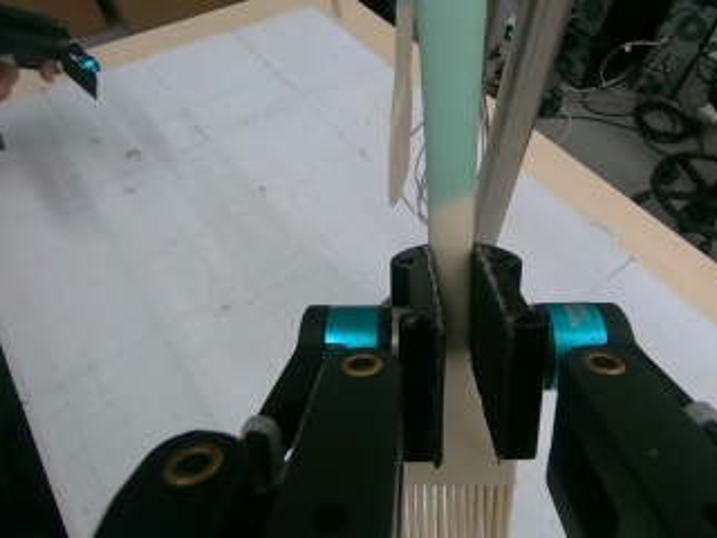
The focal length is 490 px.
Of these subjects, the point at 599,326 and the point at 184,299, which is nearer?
the point at 599,326

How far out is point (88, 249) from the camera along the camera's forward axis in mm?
482

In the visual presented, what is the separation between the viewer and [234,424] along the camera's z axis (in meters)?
0.379

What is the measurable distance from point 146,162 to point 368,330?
20.97 inches

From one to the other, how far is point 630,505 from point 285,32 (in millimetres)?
754

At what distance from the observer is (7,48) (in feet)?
1.466

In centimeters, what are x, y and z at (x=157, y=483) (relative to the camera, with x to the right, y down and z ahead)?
(-2.1, 2.3, 5.3)

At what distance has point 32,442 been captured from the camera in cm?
50.6

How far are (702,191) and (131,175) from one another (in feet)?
4.262

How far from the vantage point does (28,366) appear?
414 mm

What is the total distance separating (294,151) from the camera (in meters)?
0.555

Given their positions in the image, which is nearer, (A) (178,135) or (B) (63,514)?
(B) (63,514)

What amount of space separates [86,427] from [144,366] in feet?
0.188

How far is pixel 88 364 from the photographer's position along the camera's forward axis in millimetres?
413

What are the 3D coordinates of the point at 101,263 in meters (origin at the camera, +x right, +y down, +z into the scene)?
(-0.237, -0.005, 0.473)

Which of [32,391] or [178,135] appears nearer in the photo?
[32,391]

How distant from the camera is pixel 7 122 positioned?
1.956 feet

